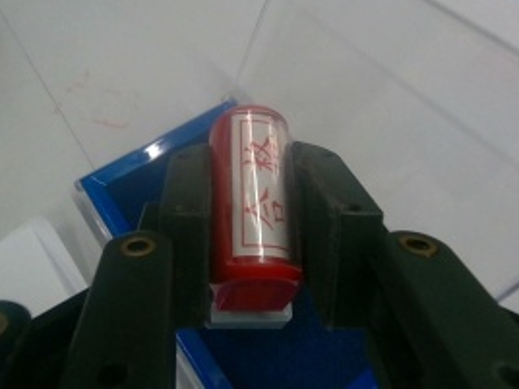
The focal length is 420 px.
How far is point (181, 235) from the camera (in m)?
0.08
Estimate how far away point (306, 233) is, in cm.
8.6
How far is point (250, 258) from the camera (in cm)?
8.2
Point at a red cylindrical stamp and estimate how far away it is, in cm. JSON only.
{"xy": [256, 258], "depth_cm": 8.2}
